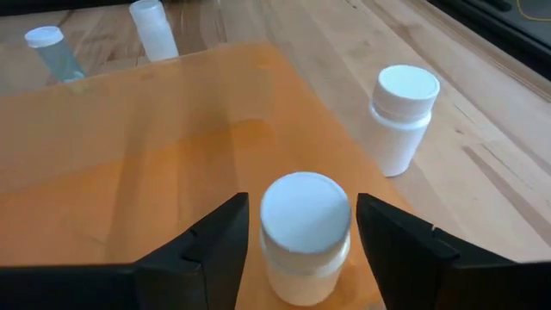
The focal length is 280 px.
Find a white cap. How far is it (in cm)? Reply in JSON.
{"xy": [406, 90], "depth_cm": 15.7}
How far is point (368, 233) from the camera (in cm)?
9.4
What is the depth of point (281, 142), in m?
0.229
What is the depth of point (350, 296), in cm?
15.0
